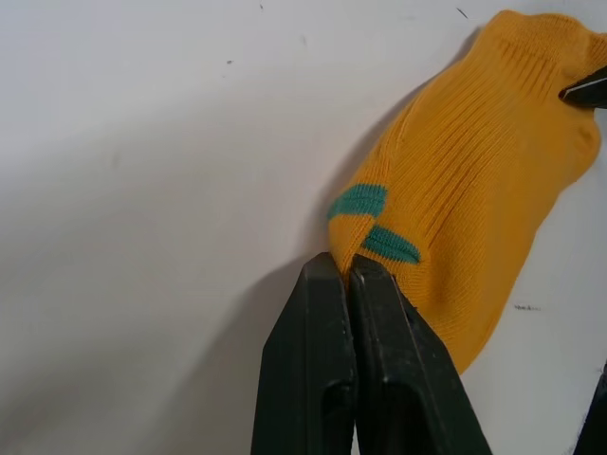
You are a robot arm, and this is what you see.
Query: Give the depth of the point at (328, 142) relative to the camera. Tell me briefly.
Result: The camera is separated from the point at (328, 142) by 114mm.
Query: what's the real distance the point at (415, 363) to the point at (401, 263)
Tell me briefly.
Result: The direct distance between the point at (415, 363) and the point at (401, 263) works out to 44mm.
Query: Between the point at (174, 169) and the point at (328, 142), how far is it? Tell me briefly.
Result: distance from the point at (328, 142) to the point at (174, 169) is roughly 46mm
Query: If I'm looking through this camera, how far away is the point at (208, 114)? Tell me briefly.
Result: From the lens, the point at (208, 114) is about 102mm away.
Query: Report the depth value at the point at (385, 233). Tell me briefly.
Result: Looking through the camera, the point at (385, 233) is about 103mm away.
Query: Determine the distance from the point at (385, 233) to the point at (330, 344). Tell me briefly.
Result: A string stretched from the point at (385, 233) to the point at (330, 344) would measure 48mm.
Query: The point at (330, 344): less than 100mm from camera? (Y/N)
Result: Y
